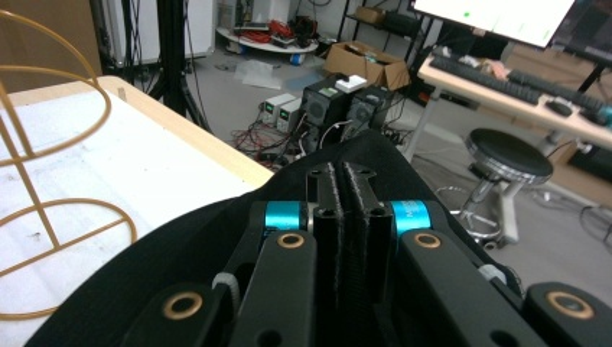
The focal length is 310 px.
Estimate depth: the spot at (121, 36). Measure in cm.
Roughly 179.8 centimeters.
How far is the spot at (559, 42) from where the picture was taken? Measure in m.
1.302 meters from the camera.
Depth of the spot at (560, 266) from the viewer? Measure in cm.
Close to 147.3 centimeters.
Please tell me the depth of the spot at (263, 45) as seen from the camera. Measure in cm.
277.2 centimeters, roughly.
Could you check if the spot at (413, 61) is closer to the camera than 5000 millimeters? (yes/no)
Yes
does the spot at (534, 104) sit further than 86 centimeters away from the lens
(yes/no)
Yes
